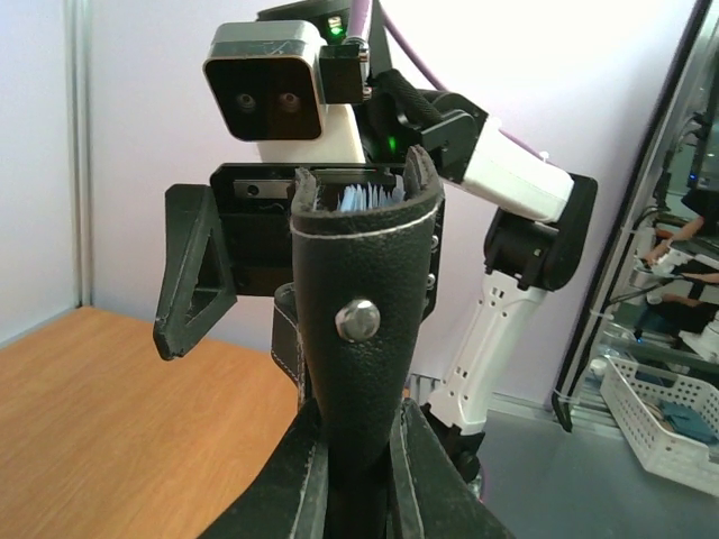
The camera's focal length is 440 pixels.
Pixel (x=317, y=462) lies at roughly 66 mm from the camera.
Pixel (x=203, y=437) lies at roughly 643 mm from the camera.
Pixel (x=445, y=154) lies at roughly 301 mm from the camera.
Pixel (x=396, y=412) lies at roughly 78 mm from the camera.
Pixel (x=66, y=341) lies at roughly 797 mm from the camera.
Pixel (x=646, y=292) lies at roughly 737 mm from the camera.
